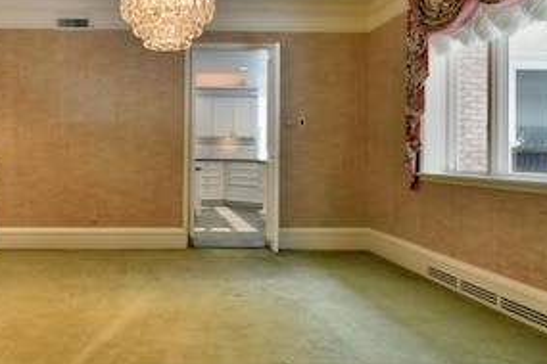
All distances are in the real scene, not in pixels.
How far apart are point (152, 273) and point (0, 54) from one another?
2731mm

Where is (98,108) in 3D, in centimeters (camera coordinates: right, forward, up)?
(-185, 421, 77)

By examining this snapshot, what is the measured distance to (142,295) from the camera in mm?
3006

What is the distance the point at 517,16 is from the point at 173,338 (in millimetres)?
2843

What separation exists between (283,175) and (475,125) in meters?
1.77

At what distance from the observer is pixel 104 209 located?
429 cm

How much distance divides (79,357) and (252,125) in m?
7.13

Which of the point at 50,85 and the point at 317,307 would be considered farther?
the point at 50,85

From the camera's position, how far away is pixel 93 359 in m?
2.04

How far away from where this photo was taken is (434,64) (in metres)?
3.93

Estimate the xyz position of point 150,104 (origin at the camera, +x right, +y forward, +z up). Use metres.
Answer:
(-1.33, 4.35, 0.82)

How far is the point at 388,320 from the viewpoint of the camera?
295 centimetres

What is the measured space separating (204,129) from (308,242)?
461 cm

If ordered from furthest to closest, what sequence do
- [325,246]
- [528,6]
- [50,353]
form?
[325,246], [528,6], [50,353]

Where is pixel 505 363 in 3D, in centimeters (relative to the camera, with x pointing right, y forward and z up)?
(103, 251, -85)

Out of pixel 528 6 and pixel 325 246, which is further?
pixel 325 246

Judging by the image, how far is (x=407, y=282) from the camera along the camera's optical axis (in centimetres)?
383

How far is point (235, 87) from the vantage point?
343 inches

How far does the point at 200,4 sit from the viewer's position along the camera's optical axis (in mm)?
2721

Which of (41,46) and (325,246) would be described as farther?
(325,246)

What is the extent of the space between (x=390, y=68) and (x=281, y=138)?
1.23 meters

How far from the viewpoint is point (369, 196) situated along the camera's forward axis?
16.0ft

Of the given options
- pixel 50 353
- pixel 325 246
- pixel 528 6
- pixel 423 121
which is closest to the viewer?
pixel 50 353
